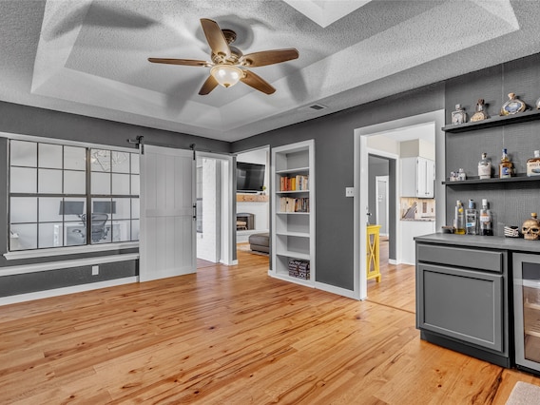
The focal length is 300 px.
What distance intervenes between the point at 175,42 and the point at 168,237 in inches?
123

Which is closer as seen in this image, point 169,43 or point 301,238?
point 169,43

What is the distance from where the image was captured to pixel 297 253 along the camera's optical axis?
15.9 ft

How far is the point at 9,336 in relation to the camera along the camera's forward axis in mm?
2746

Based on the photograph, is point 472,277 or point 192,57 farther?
point 192,57

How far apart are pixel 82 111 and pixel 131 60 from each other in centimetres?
144

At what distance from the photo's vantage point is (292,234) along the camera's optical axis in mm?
4733

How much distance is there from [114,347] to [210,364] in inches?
36.2

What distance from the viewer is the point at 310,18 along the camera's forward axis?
236 cm

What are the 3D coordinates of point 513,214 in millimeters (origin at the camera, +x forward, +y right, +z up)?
(2611, 2101, -103)

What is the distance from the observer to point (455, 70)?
2786mm

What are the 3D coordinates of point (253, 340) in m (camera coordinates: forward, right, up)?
(2.66, -0.15, -1.23)

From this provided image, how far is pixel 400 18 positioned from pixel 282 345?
114 inches

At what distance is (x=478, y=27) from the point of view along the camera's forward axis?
228cm

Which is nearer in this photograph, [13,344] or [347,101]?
[13,344]

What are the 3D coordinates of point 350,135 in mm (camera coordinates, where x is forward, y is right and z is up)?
(3942, 1053, 880)

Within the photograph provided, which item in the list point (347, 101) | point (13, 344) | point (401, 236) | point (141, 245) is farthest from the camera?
point (401, 236)

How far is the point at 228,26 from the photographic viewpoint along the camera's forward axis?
2504 mm

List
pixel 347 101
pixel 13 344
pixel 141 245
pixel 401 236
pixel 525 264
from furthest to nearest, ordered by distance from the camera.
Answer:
pixel 401 236 > pixel 141 245 > pixel 347 101 > pixel 13 344 > pixel 525 264

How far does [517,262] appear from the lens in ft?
7.13

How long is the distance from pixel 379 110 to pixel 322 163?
41.0 inches

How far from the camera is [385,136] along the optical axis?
222 inches

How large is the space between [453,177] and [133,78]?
146 inches
